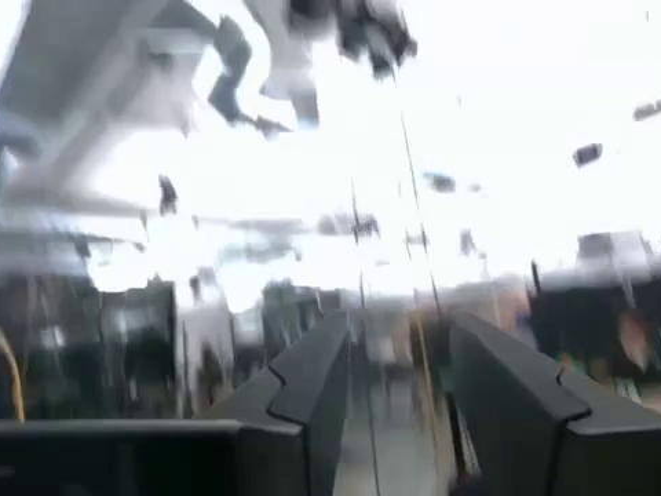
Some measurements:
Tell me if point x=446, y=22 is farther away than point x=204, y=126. no
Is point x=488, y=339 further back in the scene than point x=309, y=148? no
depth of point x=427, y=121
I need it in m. 2.0
